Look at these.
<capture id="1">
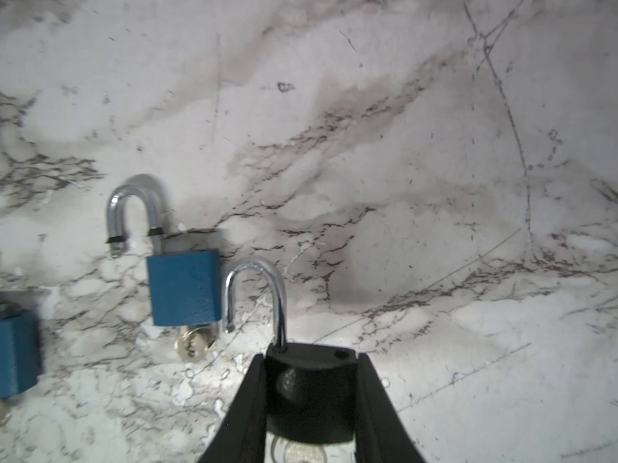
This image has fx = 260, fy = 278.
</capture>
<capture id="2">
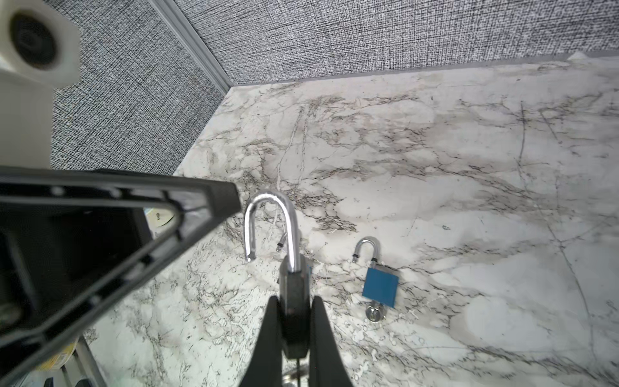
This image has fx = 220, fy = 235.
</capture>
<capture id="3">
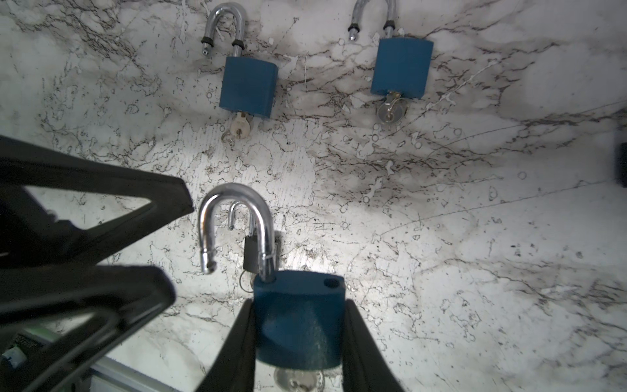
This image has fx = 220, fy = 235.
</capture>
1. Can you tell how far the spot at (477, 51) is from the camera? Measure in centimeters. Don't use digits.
sixteen centimetres
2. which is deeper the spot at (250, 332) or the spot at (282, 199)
the spot at (282, 199)
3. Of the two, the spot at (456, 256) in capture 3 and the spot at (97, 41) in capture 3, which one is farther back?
the spot at (97, 41) in capture 3
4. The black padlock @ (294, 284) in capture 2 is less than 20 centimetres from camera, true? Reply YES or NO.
YES
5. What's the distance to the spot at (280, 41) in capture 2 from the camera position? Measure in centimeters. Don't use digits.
fifty-six centimetres
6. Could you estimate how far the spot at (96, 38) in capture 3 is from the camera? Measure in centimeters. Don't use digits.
twenty-two centimetres
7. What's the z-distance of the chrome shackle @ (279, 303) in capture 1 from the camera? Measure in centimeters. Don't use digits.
nine centimetres
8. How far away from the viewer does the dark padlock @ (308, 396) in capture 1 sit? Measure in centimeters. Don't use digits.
eight centimetres
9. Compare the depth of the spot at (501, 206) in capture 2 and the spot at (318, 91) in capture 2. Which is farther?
the spot at (318, 91) in capture 2
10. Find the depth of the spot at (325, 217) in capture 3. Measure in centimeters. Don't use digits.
nineteen centimetres
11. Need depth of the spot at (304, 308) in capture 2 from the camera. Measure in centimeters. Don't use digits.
eight centimetres
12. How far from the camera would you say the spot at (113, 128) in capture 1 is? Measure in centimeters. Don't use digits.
fourteen centimetres
